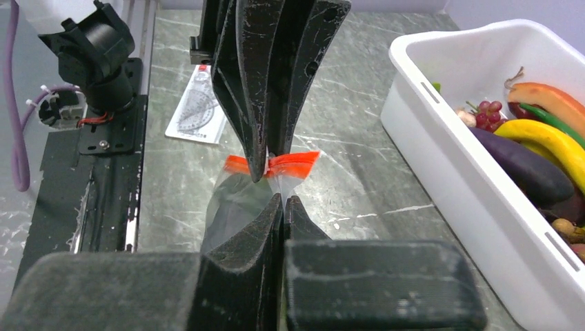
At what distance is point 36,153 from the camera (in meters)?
0.405

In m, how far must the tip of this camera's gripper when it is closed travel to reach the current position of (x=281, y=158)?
0.048

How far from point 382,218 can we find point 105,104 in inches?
16.93

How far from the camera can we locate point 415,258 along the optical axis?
0.033 metres

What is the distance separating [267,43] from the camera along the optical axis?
153 millimetres

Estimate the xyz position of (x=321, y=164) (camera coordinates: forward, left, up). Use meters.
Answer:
(0.462, -0.037, 0.000)

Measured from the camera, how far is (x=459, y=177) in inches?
14.67

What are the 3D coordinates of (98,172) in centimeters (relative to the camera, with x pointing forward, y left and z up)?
(40.3, 27.0, -1.1)

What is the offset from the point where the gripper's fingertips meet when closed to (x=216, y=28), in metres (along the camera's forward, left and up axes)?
(0.025, 0.042, 0.098)

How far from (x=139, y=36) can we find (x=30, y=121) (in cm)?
23.7

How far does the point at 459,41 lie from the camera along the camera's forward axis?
0.459 m

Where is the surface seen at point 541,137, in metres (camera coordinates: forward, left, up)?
(0.435, -0.359, 0.039)

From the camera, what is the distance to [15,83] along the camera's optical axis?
461 mm

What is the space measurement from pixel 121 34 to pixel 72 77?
82 mm

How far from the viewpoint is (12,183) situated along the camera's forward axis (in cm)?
37.9

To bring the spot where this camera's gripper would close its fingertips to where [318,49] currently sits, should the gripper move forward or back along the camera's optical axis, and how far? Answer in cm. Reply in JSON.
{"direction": "forward", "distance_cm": 1.9}

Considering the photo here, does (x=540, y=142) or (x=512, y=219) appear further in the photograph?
(x=540, y=142)

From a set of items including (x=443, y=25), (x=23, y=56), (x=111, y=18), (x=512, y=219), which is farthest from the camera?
(x=443, y=25)

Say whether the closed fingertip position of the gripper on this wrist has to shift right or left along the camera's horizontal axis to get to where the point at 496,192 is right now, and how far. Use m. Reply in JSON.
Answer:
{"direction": "right", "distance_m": 0.209}

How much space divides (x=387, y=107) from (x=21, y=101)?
562 millimetres

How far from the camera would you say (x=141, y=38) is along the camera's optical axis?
560mm

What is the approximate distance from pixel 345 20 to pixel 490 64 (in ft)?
1.055

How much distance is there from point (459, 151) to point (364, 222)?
0.501 ft

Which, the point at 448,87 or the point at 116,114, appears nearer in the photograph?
the point at 116,114

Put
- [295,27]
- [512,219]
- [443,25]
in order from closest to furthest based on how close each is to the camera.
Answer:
[295,27] < [512,219] < [443,25]

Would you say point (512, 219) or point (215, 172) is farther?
point (215, 172)

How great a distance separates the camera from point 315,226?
102 mm
